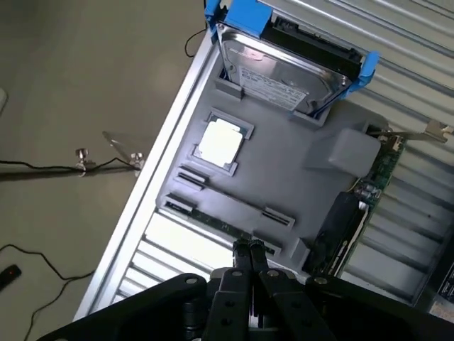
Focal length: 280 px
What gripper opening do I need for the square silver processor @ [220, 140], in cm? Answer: It's about 4.3 centimetres across.
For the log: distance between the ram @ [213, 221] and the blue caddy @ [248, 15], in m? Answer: ~0.215 metres
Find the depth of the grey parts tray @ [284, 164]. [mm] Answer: It's roughly 328 millimetres from the lens.
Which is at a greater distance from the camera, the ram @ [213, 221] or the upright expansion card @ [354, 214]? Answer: The ram sits farther back.
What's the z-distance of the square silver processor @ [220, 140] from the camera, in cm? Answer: Depth: 31.9 centimetres.
